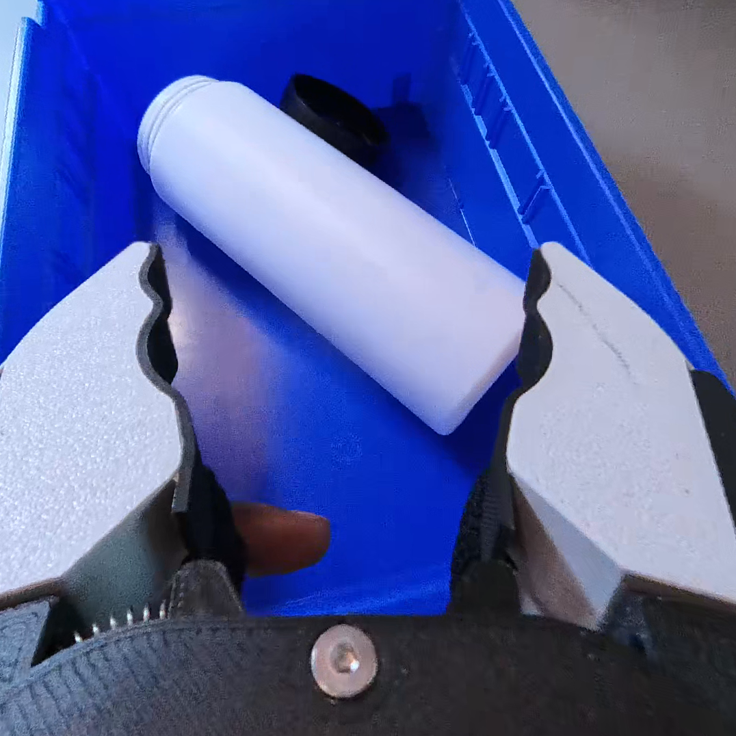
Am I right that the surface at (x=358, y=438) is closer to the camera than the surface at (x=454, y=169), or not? yes
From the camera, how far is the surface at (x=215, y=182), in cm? 23.2
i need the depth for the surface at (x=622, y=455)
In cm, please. 7.7
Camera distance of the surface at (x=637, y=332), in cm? 9.5
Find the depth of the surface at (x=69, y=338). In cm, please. 9.2
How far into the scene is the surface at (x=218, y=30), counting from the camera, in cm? 26.4
